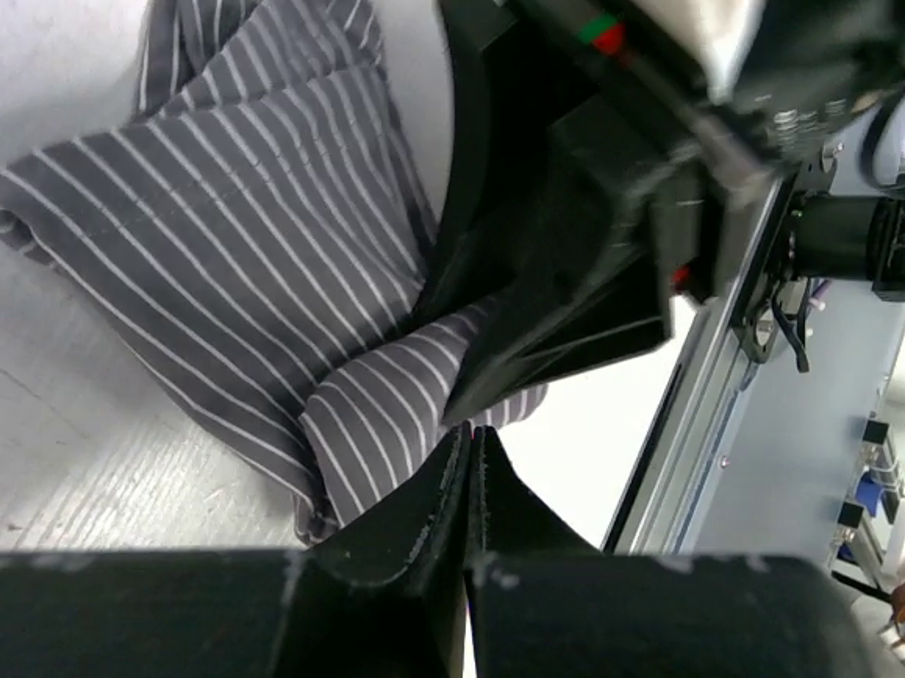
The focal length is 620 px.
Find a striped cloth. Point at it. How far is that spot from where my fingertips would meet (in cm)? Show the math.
Where the fingertips would meet: at (476, 435), depth ≈ 14.9 cm
Striped cloth: at (244, 228), depth ≈ 16.5 cm
Ahead = object depth − fingertip depth = 16.5 − 14.9 = 1.6 cm
Right of the fingertips ≈ -6.3 cm
Down from the fingertips ≈ -5.4 cm
Distance = √(ahead² + right² + down²) = √(1.6² + (-6.3)² + (-5.4)²) = 8.5 cm
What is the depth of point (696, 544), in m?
0.453
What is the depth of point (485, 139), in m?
0.155
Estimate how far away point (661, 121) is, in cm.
11.4
